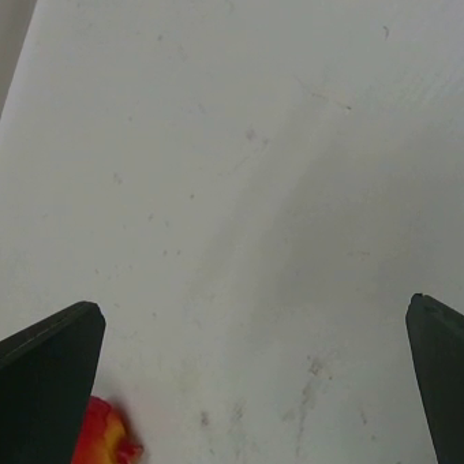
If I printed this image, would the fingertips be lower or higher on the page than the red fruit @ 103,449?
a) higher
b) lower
a
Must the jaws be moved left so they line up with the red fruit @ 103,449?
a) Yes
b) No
a
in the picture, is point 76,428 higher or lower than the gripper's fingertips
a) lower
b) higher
a
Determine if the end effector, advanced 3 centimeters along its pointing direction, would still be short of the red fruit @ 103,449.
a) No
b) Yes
b
